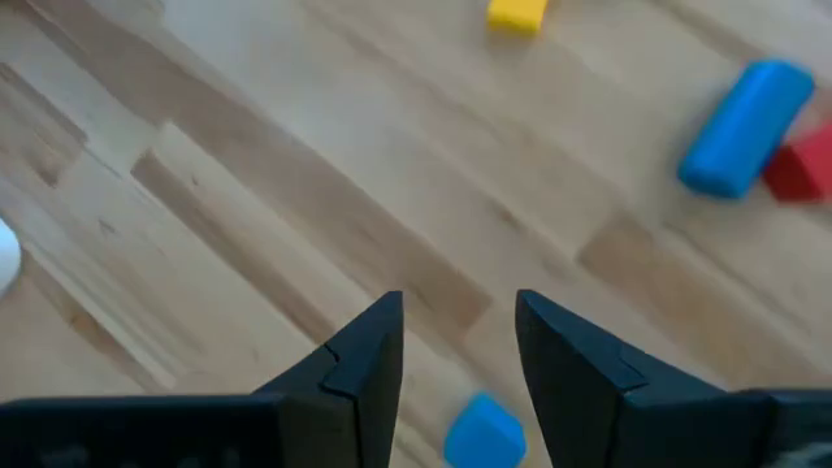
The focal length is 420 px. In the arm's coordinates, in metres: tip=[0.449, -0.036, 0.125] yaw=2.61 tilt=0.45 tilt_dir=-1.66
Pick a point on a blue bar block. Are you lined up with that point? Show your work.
Blue bar block: pixel (741, 137)
Going straight down, the gripper lands at: (490, 279)
Gap right in the image ~ 0.118 m
Gap up in the image ~ 0.069 m
Image right, in the arm's axes = (cos(yaw), sin(yaw)) = (cos(2.61), sin(2.61)) = (-0.862, 0.507)
Image up, in the arm's axes = (-sin(yaw), cos(yaw)) = (-0.507, -0.862)
Move = gap right * image right + gap up * image up = 0.118 * (-0.862, 0.507) + 0.069 * (-0.507, -0.862) = (-0.137, 0.000) m
New position = tip + move = (0.449, -0.036) + (-0.137, 0.000) = (0.312, -0.036) m
Distance to move = sqrt((-0.137)**2 + 0.000**2) = 0.137 m
Lined up (within 0.02 m)? 0.137 >= 0.02, so no
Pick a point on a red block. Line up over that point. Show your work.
Red block: pixel (798, 170)
Going straight down, the gripper lands at: (490, 279)
Gap right in the image ~ 0.142 m
Gap up in the image ~ 0.054 m
Image right, in the arm's axes = (cos(yaw), sin(yaw)) = (cos(2.61), sin(2.61)) = (-0.862, 0.507)
Image up, in the arm's axes = (-sin(yaw), cos(yaw)) = (-0.507, -0.862)
Move = gap right * image right + gap up * image up = 0.142 * (-0.862, 0.507) + 0.054 * (-0.507, -0.862) = (-0.150, 0.025) m
New position = tip + move = (0.449, -0.036) + (-0.150, 0.025) = (0.299, -0.011) m
Distance to move = sqrt((-0.150)**2 + 0.025**2) = 0.152 m
Lined up already (within 0.02 m)? 0.152 >= 0.02, so no
